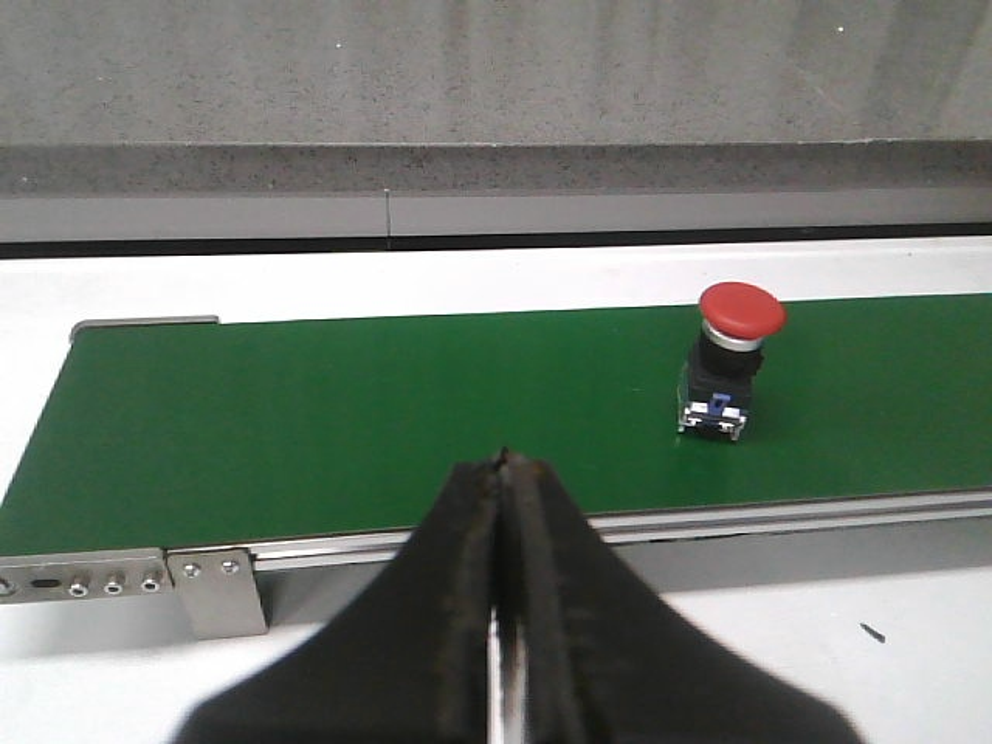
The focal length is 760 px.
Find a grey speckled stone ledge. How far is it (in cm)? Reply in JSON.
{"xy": [33, 169], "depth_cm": 53.1}
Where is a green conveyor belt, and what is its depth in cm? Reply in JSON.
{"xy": [183, 434], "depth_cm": 37.0}
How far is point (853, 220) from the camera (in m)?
0.66
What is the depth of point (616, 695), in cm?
6.2
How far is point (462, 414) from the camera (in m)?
0.39
